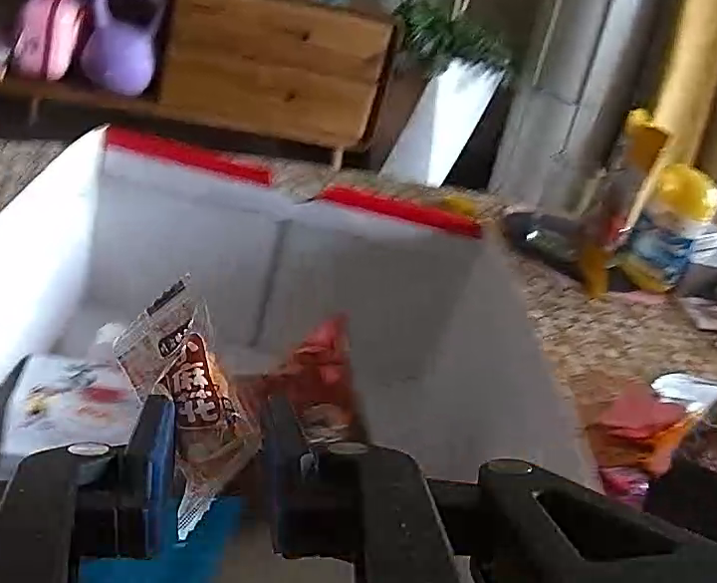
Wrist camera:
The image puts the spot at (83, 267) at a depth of 36.8 centimetres.
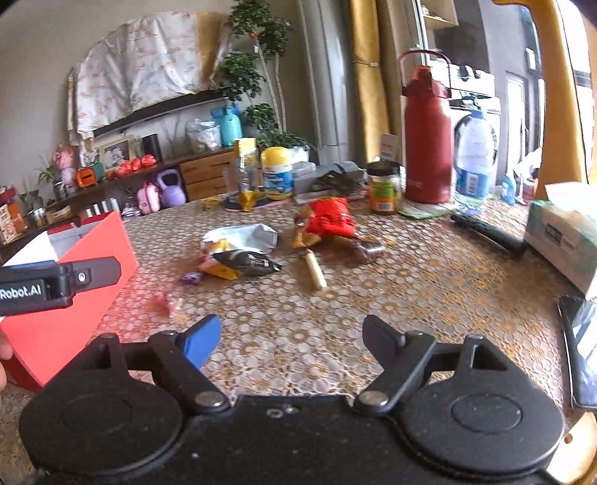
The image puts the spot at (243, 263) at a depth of 30.8 centimetres.
